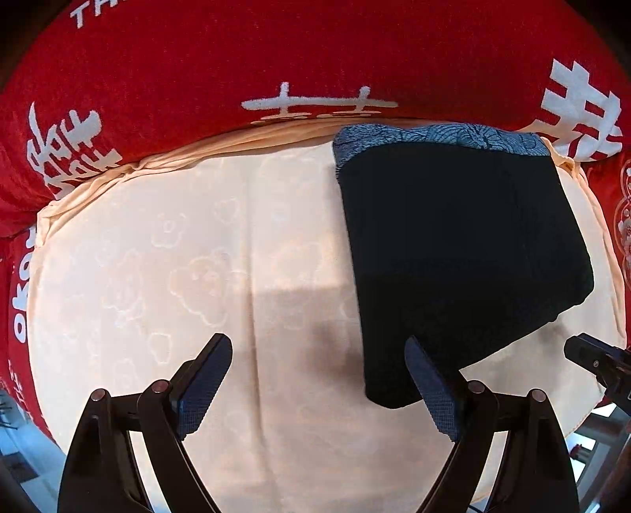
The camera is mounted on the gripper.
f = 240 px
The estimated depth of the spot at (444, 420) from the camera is 2.5 inches.
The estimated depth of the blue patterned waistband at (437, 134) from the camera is 5.8 inches.
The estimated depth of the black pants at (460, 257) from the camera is 5.2 inches.
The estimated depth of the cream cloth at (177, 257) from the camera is 8.5 inches.
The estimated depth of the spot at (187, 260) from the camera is 8.5 inches.
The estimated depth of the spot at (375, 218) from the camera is 5.7 inches.
